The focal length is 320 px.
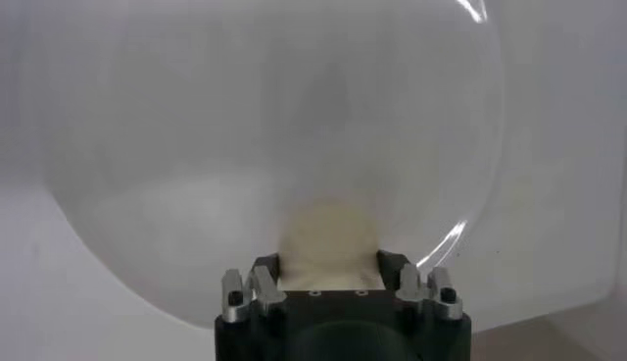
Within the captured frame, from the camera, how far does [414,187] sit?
10.19 inches

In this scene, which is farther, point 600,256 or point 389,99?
point 600,256

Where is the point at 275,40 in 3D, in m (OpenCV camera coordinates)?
(-0.027, -0.099, 0.218)

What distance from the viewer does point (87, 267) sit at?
0.216 meters

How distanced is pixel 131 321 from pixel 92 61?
0.569 ft

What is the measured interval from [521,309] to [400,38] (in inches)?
10.60

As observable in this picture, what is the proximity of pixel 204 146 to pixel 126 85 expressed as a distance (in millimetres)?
59

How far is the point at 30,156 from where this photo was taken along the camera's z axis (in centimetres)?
20.1

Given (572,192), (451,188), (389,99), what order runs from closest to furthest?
(389,99), (451,188), (572,192)

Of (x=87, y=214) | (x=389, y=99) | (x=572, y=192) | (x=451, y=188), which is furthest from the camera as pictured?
(x=572, y=192)

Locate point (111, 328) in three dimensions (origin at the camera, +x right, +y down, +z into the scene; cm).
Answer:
(-14.3, 9.9, 22.4)

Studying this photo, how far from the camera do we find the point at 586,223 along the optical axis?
30.5 centimetres

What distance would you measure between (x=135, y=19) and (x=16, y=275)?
18.1cm

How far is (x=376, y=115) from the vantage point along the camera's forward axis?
24.3 centimetres

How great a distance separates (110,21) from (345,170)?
0.579 feet

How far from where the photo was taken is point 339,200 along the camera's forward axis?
0.246m

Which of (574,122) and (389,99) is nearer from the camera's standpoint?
(389,99)

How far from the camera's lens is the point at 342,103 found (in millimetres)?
236

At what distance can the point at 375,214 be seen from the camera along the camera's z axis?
0.834 ft

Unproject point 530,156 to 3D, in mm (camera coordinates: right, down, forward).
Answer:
(188, -26, 280)

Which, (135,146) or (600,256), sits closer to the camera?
(135,146)

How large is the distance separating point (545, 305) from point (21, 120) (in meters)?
0.446

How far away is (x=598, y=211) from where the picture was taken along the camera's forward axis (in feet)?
1.006
